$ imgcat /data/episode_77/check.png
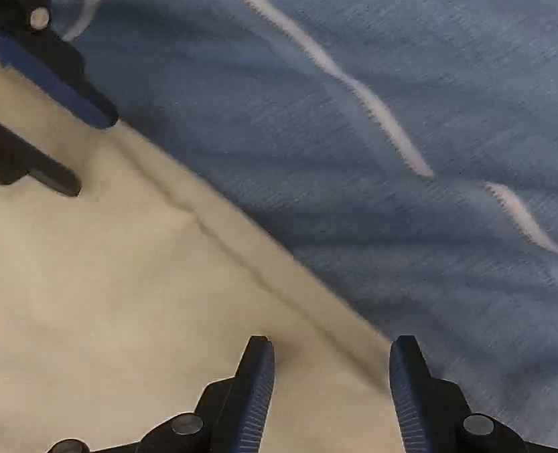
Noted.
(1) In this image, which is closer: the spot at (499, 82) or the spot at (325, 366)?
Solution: Pretty sure it's the spot at (325, 366).
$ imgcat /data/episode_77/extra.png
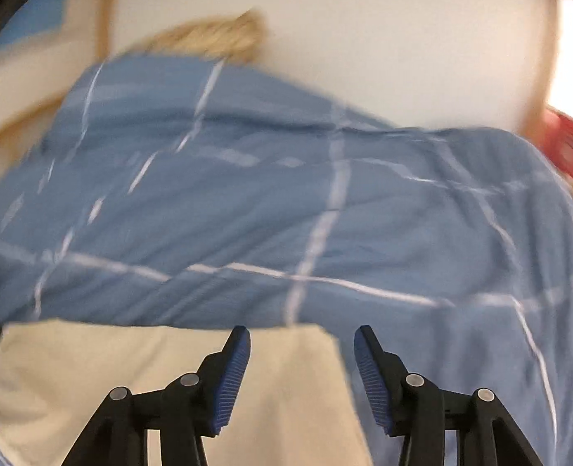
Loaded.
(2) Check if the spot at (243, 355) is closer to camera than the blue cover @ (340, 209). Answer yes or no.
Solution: Yes
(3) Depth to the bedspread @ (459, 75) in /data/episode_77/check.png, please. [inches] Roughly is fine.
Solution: Depth: 6 inches.
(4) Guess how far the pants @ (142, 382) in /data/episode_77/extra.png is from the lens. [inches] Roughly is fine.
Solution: The camera is 6 inches from the pants @ (142, 382) in /data/episode_77/extra.png.
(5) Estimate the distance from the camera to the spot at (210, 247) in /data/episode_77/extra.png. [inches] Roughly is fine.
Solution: It's roughly 10 inches from the lens.
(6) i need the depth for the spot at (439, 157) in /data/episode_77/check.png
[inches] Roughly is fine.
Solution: Roughly 6 inches from the viewpoint.
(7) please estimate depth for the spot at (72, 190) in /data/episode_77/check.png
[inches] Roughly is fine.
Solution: Looks like 5 inches.
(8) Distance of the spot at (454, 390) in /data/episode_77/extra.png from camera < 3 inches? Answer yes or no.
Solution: No
